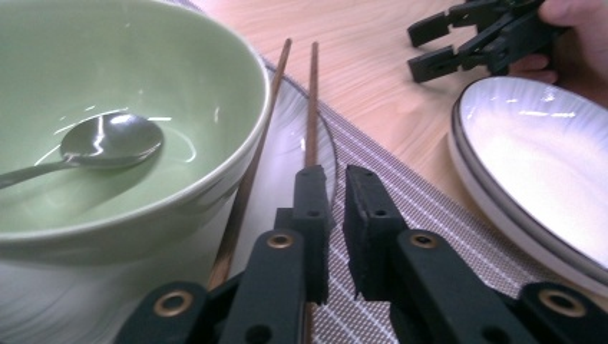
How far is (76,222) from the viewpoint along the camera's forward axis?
135mm

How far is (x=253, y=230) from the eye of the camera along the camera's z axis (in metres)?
0.157

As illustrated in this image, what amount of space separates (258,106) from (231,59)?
37 millimetres

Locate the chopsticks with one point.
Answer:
(313, 101)

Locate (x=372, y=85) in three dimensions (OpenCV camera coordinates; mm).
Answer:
(61, -76, 274)

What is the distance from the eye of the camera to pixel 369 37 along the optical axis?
335 millimetres

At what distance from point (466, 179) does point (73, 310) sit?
0.673ft

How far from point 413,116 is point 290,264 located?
22.4 cm

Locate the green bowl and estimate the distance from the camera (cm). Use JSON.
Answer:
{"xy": [178, 178], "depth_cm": 15.7}

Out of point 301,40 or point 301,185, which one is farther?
point 301,40

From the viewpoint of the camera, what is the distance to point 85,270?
0.417ft

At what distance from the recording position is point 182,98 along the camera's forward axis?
16.5cm

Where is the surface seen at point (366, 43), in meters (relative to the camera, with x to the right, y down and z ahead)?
(0.066, -0.133, 0.323)

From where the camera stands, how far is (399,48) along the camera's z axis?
0.333 metres

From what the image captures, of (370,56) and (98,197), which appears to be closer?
(98,197)

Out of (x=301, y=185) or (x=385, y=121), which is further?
(x=385, y=121)

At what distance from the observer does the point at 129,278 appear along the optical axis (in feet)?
0.424

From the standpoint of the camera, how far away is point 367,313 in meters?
0.146

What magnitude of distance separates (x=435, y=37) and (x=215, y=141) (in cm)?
29.0
